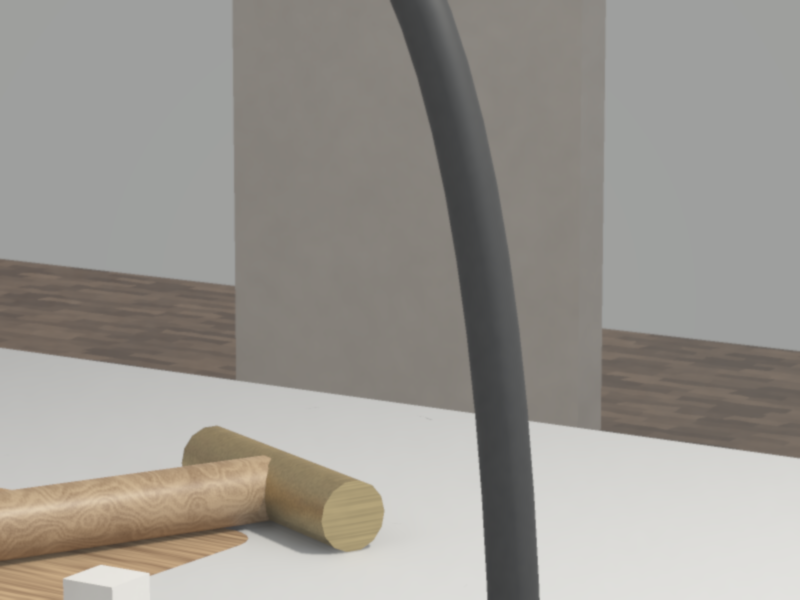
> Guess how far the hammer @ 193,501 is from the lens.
about 1.05 m
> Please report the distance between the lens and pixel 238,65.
about 3.71 m
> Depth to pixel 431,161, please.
about 3.56 m
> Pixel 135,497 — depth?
about 1.04 m
